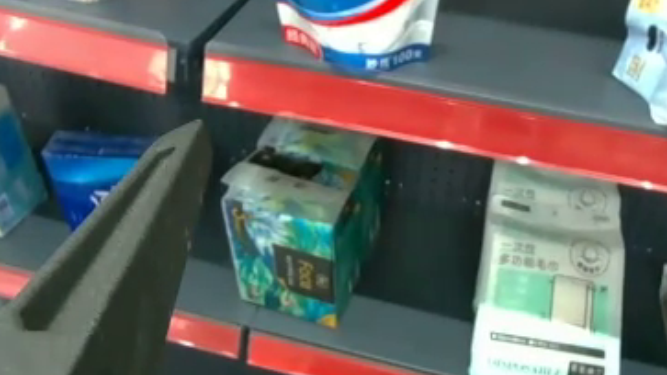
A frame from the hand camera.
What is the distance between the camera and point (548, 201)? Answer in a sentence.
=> Point (548, 201) appears at a camera distance of 75.6 cm.
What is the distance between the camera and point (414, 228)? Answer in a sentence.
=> Point (414, 228) appears at a camera distance of 87.6 cm.
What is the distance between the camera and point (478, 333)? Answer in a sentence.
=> Point (478, 333) appears at a camera distance of 69.8 cm.
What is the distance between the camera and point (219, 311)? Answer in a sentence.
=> Point (219, 311) appears at a camera distance of 76.6 cm.
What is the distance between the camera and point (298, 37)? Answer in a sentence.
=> Point (298, 37) appears at a camera distance of 49.9 cm.
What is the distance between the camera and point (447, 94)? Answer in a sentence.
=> Point (447, 94) appears at a camera distance of 46.1 cm.
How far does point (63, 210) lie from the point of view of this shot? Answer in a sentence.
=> In camera coordinates, point (63, 210) has a depth of 81.7 cm.
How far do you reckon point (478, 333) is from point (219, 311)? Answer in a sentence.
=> Point (478, 333) and point (219, 311) are 31.4 cm apart.
